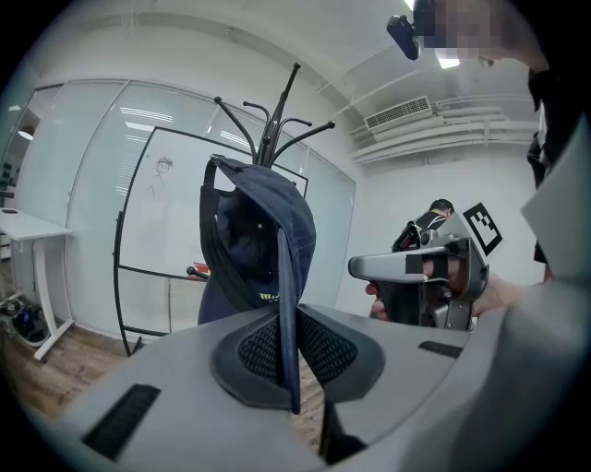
What's the depth of pixel <322, 271> in this frame? Answer: 1.83m
In the actual world, pixel <355, 206> is how far from pixel <293, 122>? Answer: 1.56m
I'm checking: pixel <382, 203> further than 3m from the camera? Yes or no? Answer: no
Which has the lower depth value, pixel <386, 257> or pixel <293, 122>? Answer: pixel <386, 257>
Can you estimate how far pixel <322, 271> is from pixel <412, 218>? Answer: 1.42m
